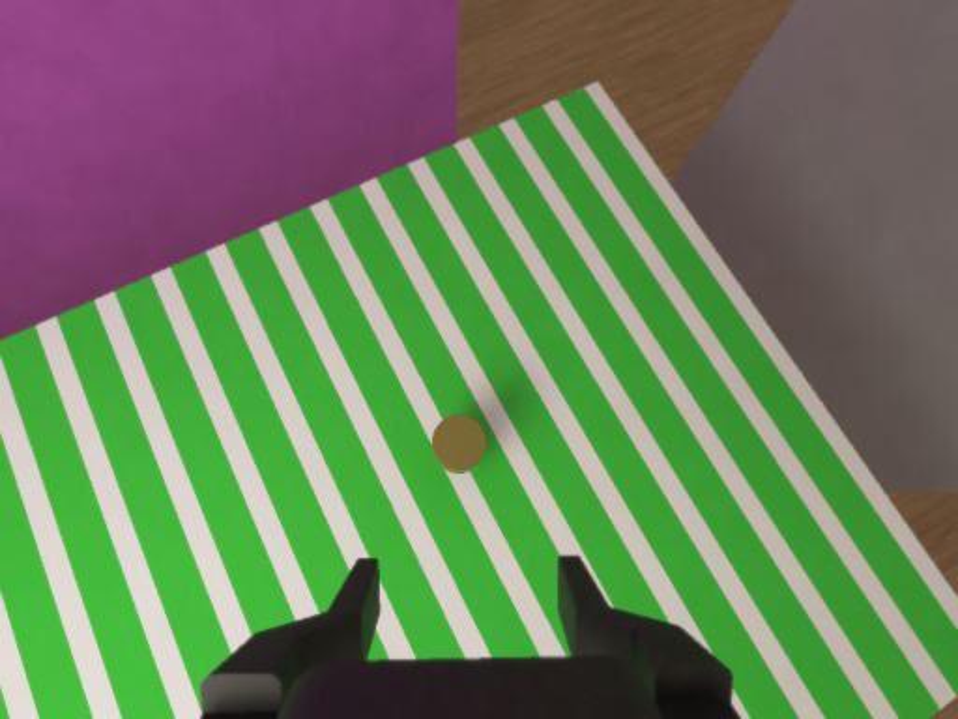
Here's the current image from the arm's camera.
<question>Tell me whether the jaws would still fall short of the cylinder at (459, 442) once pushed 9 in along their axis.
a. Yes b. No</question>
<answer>b. No</answer>
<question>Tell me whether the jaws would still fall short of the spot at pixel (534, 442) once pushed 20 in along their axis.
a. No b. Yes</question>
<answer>a. No</answer>
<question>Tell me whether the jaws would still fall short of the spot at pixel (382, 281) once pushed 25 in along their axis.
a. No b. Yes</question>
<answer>a. No</answer>
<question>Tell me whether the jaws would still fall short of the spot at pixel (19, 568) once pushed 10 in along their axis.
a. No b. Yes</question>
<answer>a. No</answer>
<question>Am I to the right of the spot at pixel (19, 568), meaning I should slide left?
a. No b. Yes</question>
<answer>b. Yes</answer>
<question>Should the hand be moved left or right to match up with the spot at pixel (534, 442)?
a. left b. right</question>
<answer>b. right</answer>
